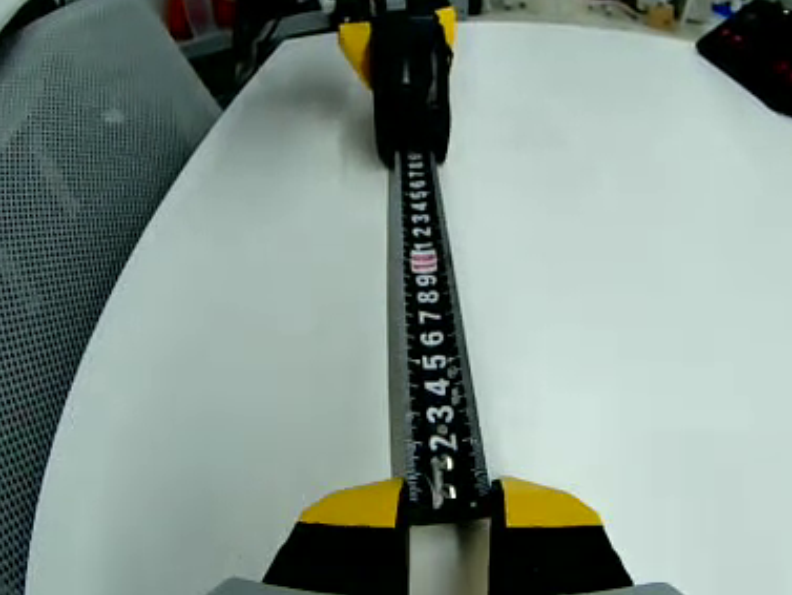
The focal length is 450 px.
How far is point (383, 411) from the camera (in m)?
0.15
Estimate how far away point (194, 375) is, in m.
0.15
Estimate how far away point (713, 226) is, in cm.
22.7
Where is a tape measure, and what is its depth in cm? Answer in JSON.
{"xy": [448, 486], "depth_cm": 11.0}
